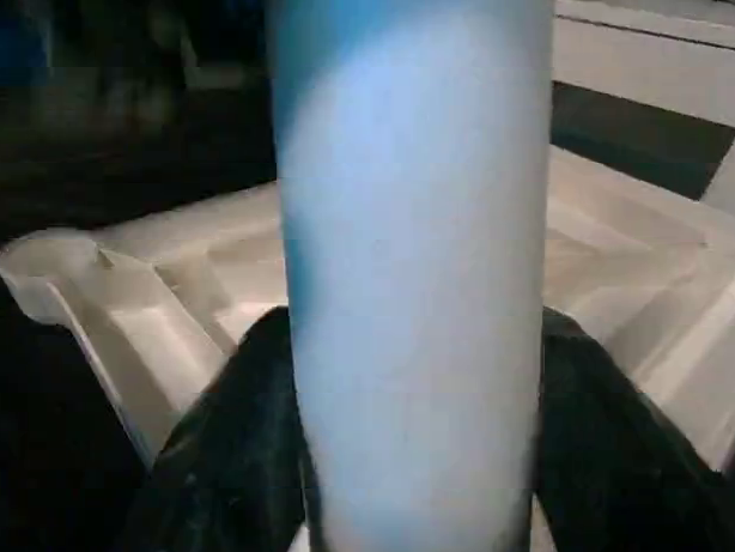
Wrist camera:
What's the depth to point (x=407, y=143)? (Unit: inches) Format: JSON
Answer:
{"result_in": 2.4}
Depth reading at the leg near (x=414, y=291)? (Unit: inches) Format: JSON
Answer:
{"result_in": 2.5}
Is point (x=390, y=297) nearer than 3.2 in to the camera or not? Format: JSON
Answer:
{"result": true}
